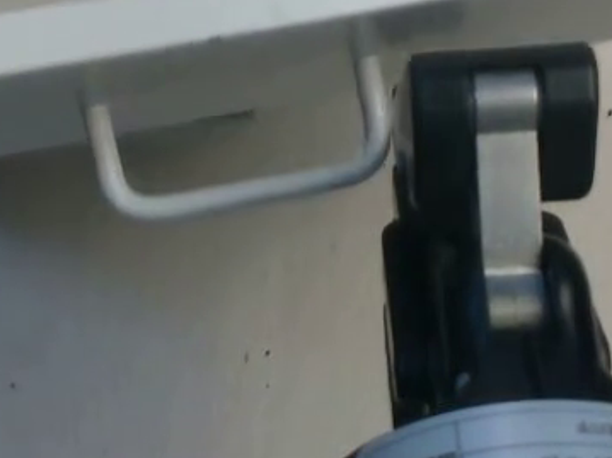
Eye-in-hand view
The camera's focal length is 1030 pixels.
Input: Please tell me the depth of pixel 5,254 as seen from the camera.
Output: about 51.8 centimeters
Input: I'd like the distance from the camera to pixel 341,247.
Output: about 53.3 centimeters
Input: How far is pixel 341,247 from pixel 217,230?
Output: about 6.5 centimeters
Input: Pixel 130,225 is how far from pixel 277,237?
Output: about 7.4 centimeters
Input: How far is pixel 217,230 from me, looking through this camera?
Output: about 52.8 centimeters
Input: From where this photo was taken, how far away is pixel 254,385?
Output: about 52.3 centimeters
